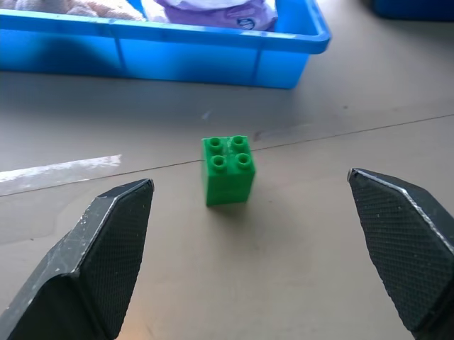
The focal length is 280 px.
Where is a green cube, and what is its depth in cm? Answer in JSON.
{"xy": [228, 164], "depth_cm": 18.1}
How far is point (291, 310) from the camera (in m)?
0.161
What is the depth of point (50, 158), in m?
0.219
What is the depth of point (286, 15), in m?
0.337
